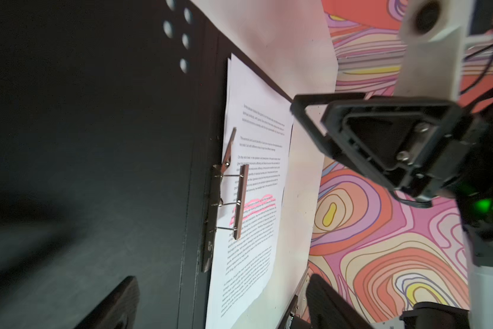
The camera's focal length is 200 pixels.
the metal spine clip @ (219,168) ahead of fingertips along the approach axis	11.1 cm
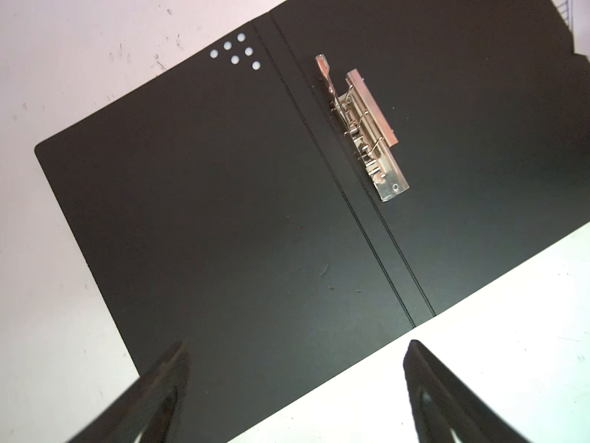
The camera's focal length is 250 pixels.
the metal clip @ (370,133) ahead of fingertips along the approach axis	16.5 cm
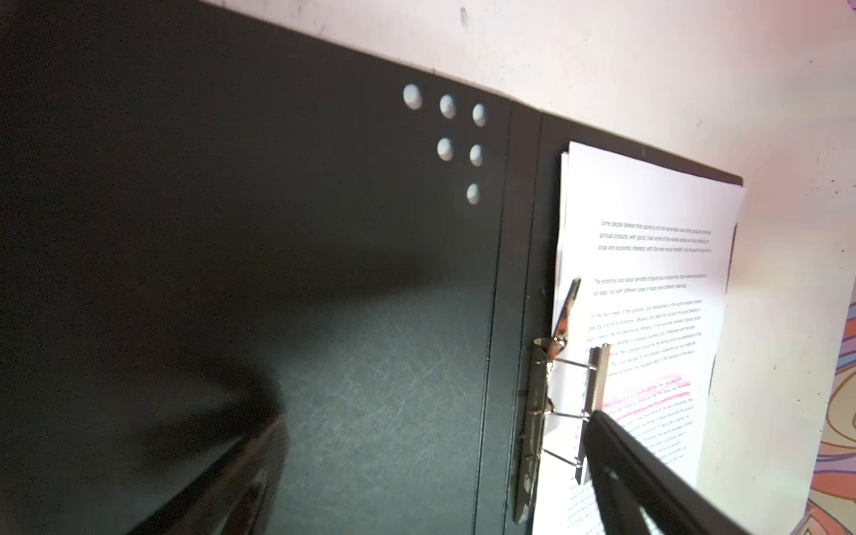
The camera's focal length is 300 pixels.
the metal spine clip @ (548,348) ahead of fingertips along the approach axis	6.2 cm
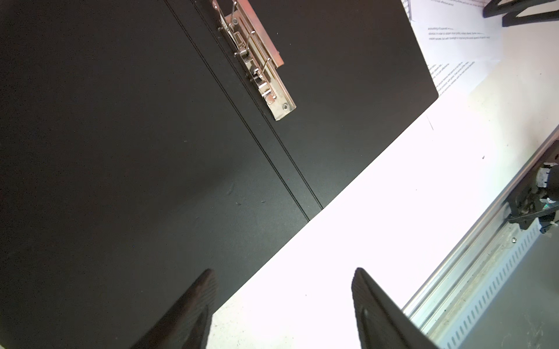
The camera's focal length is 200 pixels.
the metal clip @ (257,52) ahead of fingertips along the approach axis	14.9 cm
